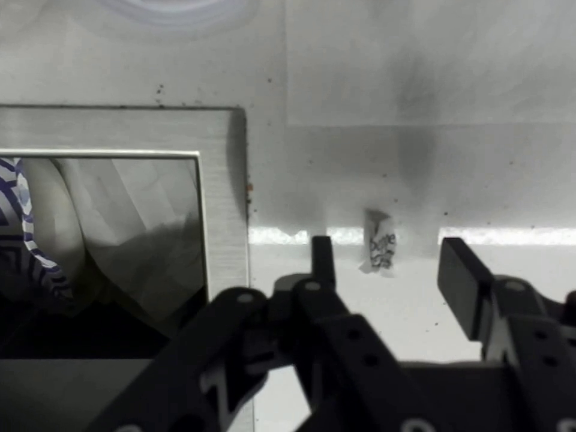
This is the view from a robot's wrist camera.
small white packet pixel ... (382, 246)
